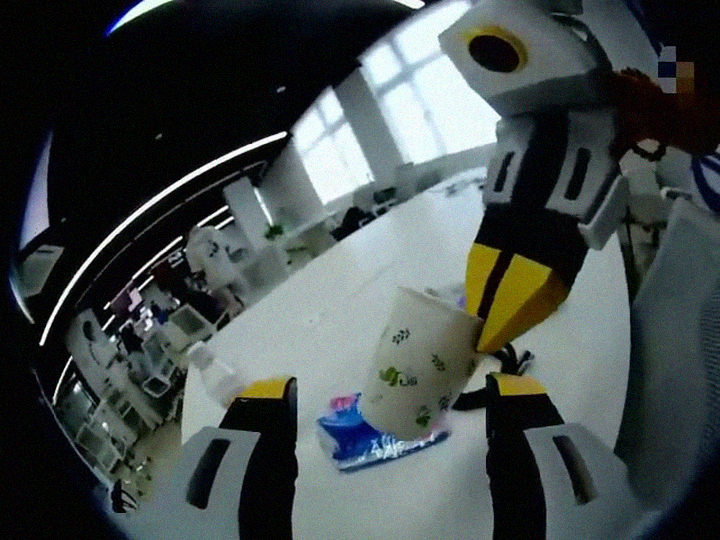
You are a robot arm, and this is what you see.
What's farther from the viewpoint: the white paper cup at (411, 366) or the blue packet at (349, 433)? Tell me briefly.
the blue packet

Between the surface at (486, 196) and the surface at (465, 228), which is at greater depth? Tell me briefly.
The surface at (465, 228), by depth.

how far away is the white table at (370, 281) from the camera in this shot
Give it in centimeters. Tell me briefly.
Depth: 63.3 centimetres.

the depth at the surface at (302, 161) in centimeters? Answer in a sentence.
The camera is 426.1 centimetres from the surface at (302, 161).

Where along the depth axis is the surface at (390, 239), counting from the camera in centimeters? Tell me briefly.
Close to 90.0 centimetres.

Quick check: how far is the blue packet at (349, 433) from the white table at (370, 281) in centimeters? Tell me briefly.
approx 43.9 centimetres

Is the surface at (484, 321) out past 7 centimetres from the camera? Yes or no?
Yes

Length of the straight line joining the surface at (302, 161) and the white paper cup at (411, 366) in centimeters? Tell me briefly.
508.0 centimetres

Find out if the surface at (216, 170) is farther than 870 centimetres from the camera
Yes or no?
No

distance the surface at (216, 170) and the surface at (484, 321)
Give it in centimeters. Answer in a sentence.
The distance is about 548.3 centimetres.

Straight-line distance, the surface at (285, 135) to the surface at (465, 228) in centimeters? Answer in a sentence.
I'd say 449.0 centimetres.

